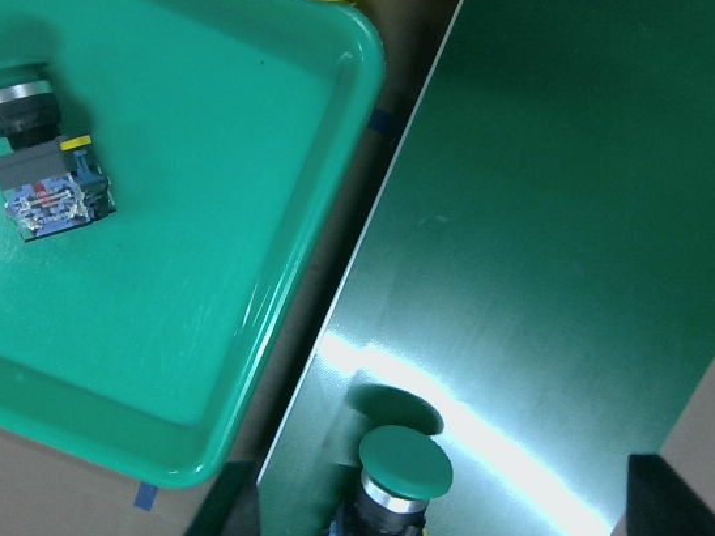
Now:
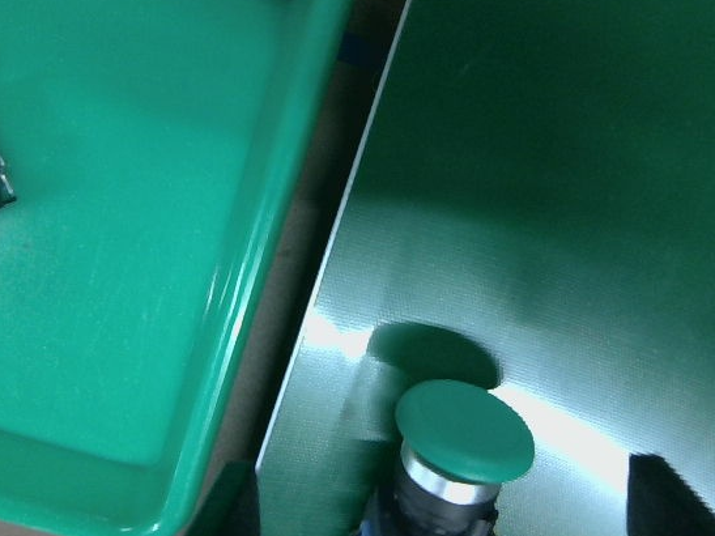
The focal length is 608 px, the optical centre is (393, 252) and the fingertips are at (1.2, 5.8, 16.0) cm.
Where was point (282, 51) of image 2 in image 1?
[326, 122]
